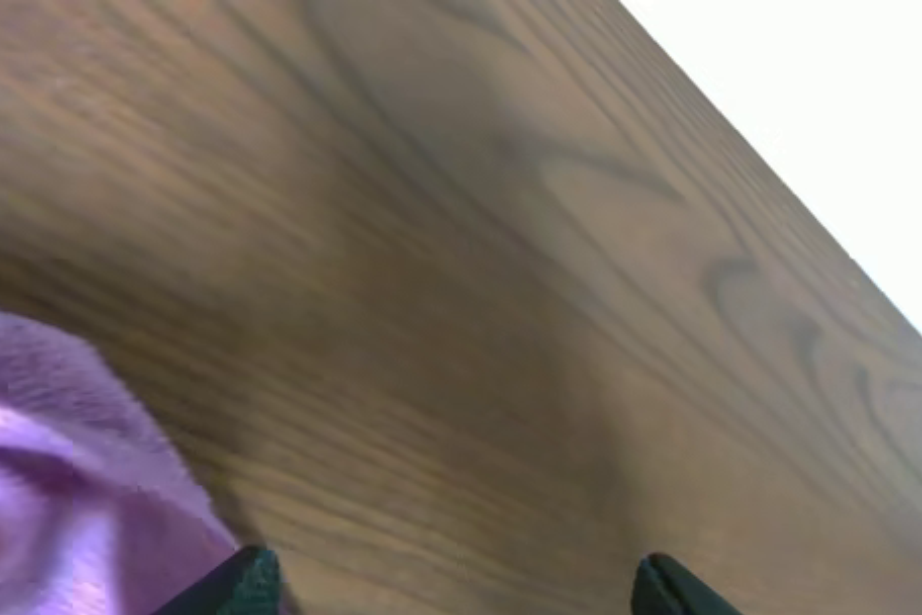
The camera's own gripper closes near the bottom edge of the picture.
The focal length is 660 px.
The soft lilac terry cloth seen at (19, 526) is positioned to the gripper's left.
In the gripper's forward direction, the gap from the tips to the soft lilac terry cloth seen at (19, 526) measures 62 mm.
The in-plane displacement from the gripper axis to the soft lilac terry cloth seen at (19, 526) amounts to 113 mm to the left and 37 mm down.
